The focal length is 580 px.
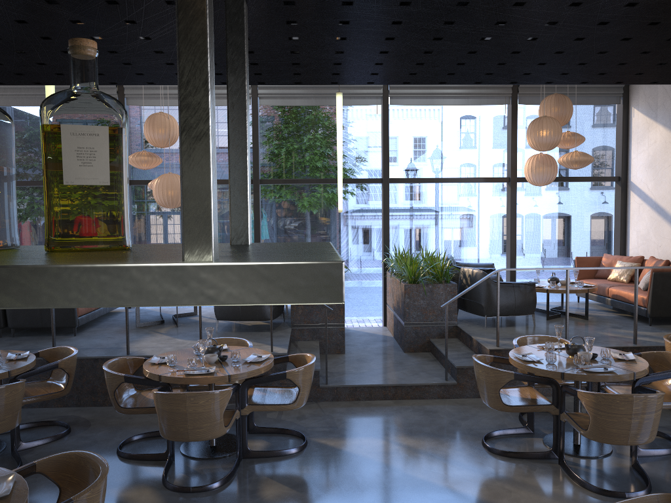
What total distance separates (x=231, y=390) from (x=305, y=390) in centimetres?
77

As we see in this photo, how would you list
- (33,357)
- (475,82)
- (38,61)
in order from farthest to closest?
1. (33,357)
2. (475,82)
3. (38,61)

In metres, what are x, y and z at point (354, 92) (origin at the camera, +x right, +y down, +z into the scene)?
(0.30, -2.50, 9.15)

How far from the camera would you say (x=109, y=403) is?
6.11 m

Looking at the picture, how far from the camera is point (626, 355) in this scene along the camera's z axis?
16.4ft

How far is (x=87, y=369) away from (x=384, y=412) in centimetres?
313

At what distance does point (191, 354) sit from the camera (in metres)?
5.20

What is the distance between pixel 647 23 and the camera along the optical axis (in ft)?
3.25

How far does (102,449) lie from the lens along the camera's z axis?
4.98 metres

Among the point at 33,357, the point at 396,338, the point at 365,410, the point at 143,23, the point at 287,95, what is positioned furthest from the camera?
the point at 287,95

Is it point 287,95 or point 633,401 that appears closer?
point 633,401

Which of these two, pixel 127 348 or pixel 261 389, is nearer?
pixel 261 389

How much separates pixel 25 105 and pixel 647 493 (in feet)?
31.0

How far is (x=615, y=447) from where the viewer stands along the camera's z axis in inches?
193

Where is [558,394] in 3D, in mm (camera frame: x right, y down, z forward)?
(1789, 1148, 4659)

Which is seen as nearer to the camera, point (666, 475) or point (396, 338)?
point (666, 475)

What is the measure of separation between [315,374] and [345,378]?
411 millimetres

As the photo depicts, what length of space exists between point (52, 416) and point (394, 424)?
134 inches

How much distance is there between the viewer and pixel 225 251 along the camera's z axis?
2.35 feet

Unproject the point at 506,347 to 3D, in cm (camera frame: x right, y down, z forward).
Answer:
(185, 104, 629)

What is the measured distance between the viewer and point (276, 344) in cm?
653

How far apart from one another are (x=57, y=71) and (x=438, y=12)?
2.77ft

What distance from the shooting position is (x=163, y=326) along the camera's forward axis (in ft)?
25.2
